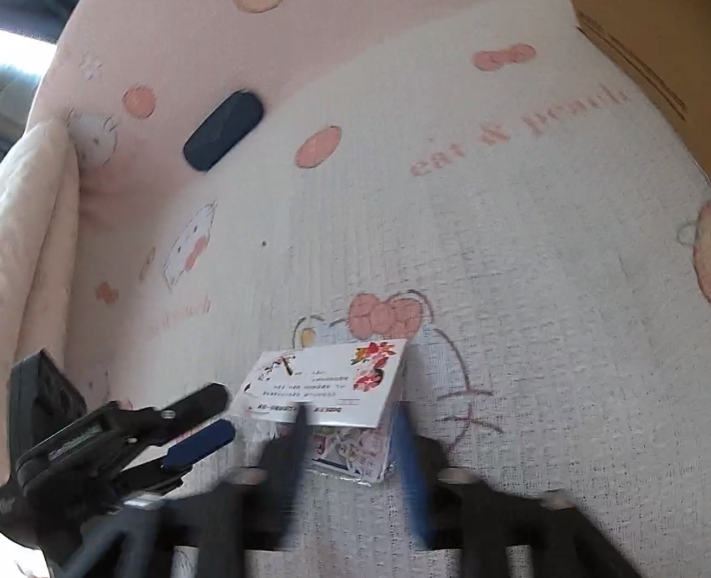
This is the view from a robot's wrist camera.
[request] Need to know the nearer one: pixel (243,62) or pixel (579,178).
[reply] I'd say pixel (579,178).
[request] Along the viewing direction, how far away is pixel (558,209), in millimeters?
[reply] Pixel (558,209) sits about 149 mm away.
[request] How far back from the lens is pixel (551,308), in millimeters?
[reply] Its depth is about 134 mm.
[request] Which one's further back, pixel (483,233) or pixel (542,286)?
[reply] That's pixel (483,233).
